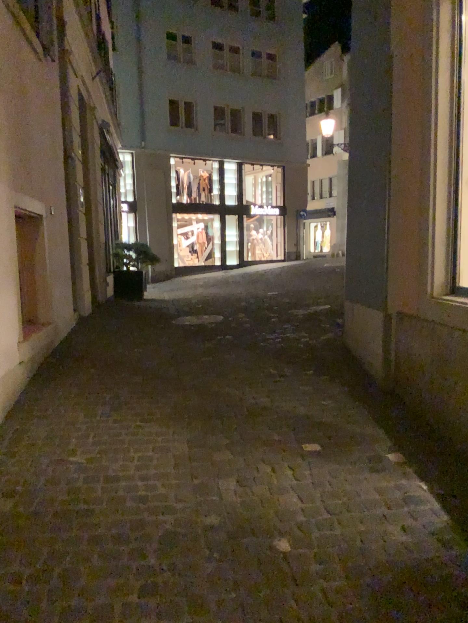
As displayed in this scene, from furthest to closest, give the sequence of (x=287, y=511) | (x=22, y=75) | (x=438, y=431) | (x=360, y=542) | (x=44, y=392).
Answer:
(x=22, y=75) → (x=44, y=392) → (x=438, y=431) → (x=287, y=511) → (x=360, y=542)

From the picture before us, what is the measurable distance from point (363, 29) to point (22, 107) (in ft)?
9.37

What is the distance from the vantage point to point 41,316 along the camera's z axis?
452cm

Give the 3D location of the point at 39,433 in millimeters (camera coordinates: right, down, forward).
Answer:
(-1207, 801, 3213)

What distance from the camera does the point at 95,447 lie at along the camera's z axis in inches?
120

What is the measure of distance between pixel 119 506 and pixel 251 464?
767mm

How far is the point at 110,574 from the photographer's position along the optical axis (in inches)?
79.6

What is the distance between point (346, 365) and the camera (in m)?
4.52

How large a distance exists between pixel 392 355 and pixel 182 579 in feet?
7.96

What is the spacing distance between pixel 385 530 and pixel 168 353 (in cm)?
303

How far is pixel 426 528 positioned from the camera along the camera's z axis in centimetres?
228

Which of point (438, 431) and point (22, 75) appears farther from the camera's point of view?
point (22, 75)

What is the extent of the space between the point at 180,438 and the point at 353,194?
8.78ft

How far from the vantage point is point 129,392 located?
3.96 m

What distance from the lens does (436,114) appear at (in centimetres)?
328

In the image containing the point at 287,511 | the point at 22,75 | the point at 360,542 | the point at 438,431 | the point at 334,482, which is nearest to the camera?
the point at 360,542

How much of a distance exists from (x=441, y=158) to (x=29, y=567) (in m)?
3.13

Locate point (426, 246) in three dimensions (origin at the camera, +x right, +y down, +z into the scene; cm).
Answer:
(127, -39, 339)

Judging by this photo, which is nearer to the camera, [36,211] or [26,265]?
[26,265]

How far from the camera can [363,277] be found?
4.55 m

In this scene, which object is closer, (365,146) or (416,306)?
(416,306)

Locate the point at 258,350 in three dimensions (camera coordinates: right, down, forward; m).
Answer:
(0.25, 0.44, 5.00)

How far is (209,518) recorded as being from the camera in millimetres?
2408
